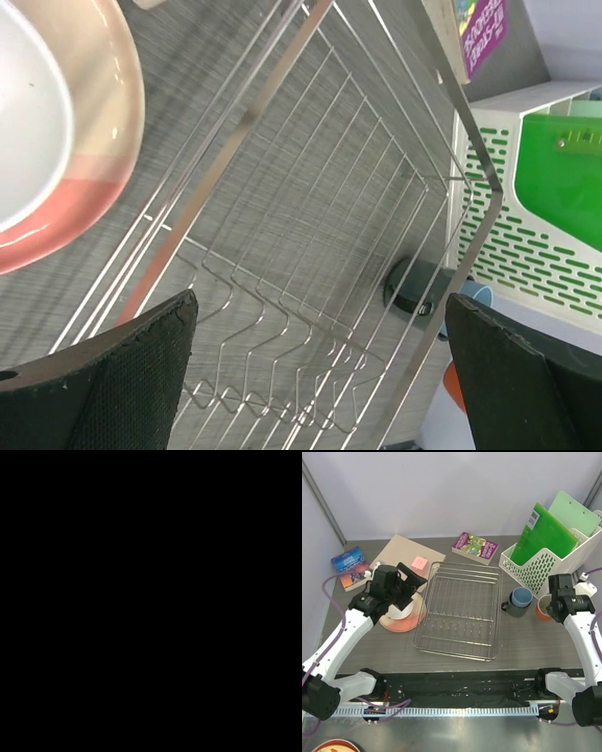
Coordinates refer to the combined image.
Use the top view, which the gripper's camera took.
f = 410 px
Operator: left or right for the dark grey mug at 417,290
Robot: Right!
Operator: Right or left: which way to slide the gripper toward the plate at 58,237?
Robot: Left for the plate at 58,237.
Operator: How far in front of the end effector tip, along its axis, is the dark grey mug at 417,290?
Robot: Roughly 18.9 cm ahead of the tips.
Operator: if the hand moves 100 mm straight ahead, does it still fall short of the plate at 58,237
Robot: No
